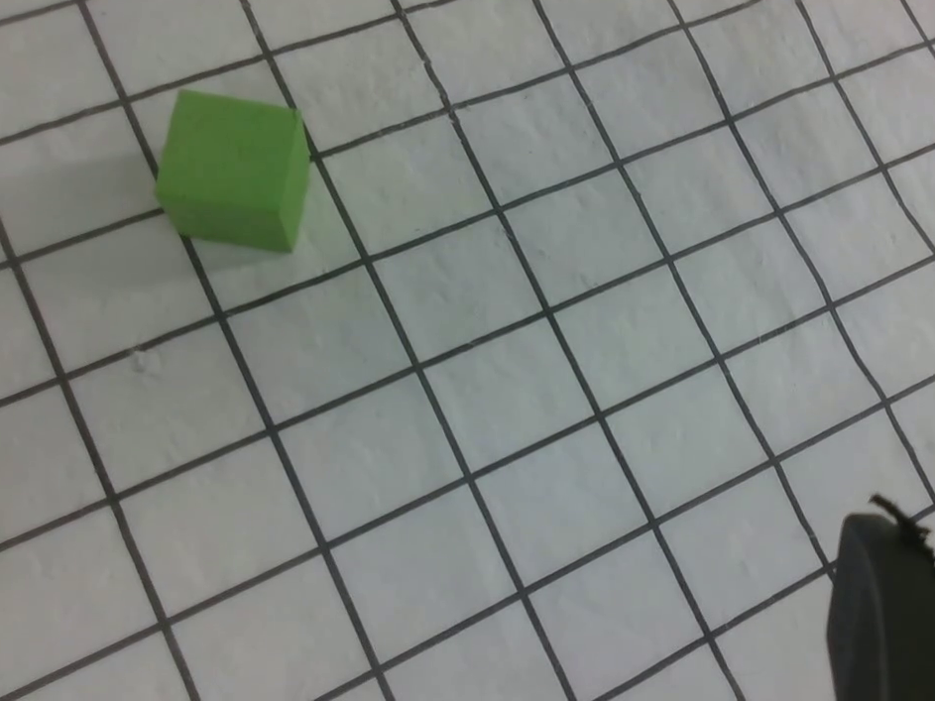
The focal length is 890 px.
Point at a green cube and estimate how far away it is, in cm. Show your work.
Pixel: (231, 186)
Edges: (221, 241), (246, 100)
Size in pixels = √((246 − 221)² + (241 − 100)²) = 143 px
Actual size ≈ 4.4 cm
Distance = focal length × actual size / size in pixels = 890 × 4.4 / 143 = 27.4 cm
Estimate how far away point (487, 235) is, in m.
0.304
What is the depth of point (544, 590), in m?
0.280
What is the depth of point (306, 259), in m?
0.291
